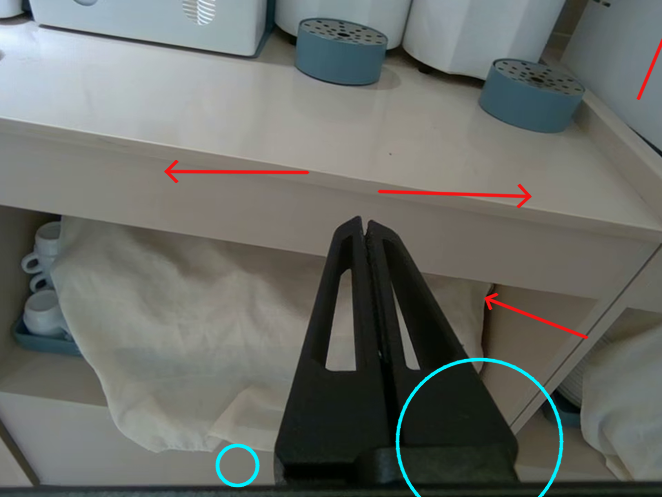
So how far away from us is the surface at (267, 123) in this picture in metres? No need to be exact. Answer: About 0.46 m.
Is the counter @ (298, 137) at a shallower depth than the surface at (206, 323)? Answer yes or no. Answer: Yes.
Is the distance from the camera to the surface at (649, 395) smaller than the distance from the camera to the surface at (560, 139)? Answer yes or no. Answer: No.
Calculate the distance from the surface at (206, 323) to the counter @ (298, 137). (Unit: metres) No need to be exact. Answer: About 0.38 m.
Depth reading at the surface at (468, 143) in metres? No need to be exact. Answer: About 0.50 m.
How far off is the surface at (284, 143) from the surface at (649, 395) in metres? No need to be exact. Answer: About 0.73 m.
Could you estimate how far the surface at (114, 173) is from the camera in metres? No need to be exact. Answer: About 0.42 m.
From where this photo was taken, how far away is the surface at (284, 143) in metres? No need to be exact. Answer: About 0.43 m.
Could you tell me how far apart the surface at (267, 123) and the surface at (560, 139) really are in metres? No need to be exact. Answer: About 0.36 m.
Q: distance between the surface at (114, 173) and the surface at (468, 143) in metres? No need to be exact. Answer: About 0.37 m.
